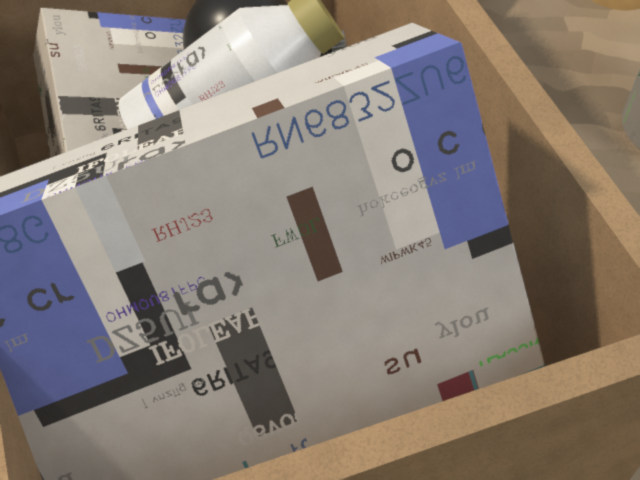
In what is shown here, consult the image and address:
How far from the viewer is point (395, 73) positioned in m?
0.298

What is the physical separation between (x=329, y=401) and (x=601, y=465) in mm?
123

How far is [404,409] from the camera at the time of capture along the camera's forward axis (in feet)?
1.142

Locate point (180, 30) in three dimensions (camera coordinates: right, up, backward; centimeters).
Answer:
(-8.5, 12.8, -52.5)

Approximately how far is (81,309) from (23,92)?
12.08 inches

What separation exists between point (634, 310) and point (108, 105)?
0.293m

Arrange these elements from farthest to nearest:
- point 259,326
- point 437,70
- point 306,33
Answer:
point 306,33 > point 259,326 > point 437,70

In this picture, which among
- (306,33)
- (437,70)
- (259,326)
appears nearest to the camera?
(437,70)

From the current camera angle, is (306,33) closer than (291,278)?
No

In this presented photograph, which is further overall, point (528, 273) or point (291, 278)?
point (528, 273)

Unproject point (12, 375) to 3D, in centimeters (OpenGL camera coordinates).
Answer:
(-11.1, -4.9, -31.1)

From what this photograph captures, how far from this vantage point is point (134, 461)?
333mm

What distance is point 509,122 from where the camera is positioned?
38.9 centimetres

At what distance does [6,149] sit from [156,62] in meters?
0.110

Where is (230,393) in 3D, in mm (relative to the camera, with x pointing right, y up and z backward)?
(-34, -59, -330)

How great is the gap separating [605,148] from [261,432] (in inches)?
14.21

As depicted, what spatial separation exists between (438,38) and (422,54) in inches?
0.69

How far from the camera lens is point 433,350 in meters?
0.341

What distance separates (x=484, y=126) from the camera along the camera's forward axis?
41.5 cm

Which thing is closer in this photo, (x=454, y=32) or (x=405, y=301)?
(x=405, y=301)

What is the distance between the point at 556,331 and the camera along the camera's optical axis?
402 millimetres

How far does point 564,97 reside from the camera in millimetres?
620

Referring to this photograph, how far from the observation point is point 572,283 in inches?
14.72
